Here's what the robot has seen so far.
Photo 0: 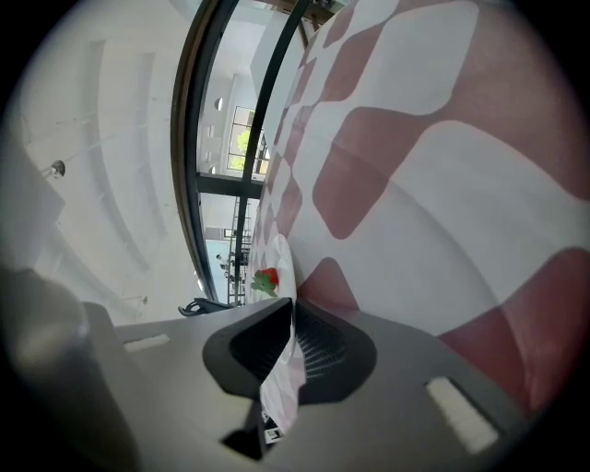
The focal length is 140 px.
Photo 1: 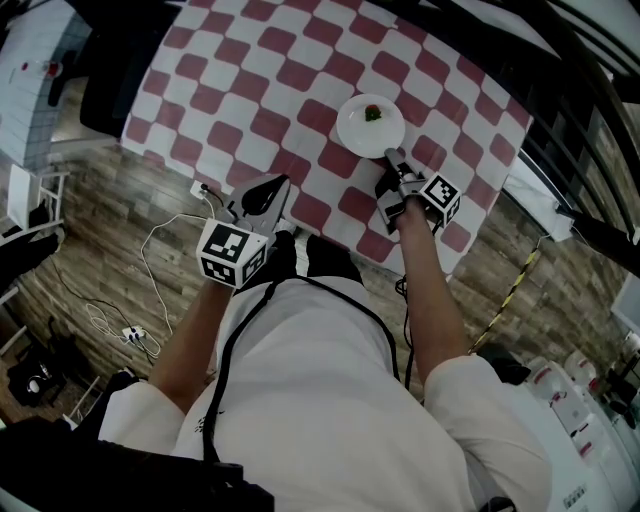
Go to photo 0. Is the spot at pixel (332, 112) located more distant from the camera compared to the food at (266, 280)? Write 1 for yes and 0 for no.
0
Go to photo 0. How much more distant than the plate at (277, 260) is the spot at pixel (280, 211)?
Something like 4.2 centimeters.
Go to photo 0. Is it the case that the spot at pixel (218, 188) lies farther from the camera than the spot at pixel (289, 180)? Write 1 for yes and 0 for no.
1
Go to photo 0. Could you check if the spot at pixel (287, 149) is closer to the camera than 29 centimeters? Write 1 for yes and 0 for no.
1
